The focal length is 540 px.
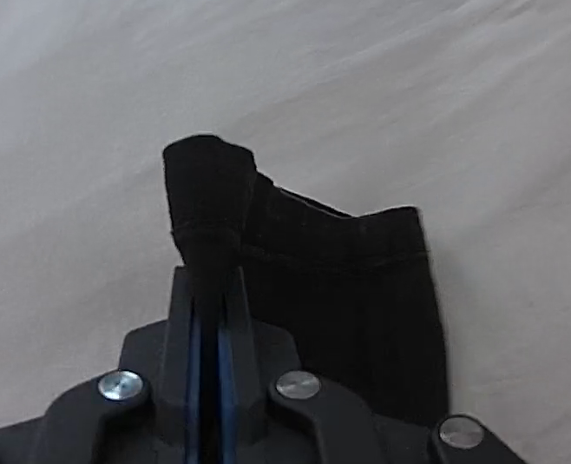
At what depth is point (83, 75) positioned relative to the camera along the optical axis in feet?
1.09

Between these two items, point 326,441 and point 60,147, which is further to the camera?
point 60,147

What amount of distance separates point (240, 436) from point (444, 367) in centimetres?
15.1

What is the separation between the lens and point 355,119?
0.926ft

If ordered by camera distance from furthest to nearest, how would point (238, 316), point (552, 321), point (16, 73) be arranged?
point (16, 73) → point (552, 321) → point (238, 316)

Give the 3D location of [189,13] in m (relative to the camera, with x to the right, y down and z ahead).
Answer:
(-0.065, -0.152, 0.347)

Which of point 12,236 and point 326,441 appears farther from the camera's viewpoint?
point 12,236

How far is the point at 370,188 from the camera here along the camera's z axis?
0.853ft

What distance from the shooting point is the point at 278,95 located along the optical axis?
0.30 meters

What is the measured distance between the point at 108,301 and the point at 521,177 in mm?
212

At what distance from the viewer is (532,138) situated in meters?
0.26

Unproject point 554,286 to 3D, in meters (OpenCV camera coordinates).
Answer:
(0.122, 0.028, 0.221)

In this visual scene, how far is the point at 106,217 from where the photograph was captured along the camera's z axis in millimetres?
274

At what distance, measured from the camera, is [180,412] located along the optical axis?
3.24 inches

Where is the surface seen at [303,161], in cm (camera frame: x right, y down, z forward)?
(0.9, -3.6, 27.4)

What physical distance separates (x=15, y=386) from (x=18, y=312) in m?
0.04

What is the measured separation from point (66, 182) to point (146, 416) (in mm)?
238

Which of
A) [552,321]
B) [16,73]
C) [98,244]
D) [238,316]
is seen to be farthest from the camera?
[16,73]

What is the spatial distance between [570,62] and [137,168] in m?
0.27

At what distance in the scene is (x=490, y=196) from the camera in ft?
0.81

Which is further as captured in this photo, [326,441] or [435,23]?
[435,23]

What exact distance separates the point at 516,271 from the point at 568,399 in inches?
2.50

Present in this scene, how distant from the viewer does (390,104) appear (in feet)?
0.93
